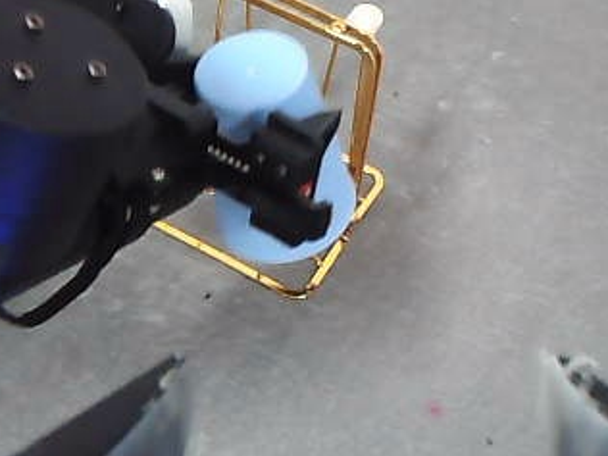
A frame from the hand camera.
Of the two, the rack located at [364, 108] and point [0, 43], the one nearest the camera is point [0, 43].
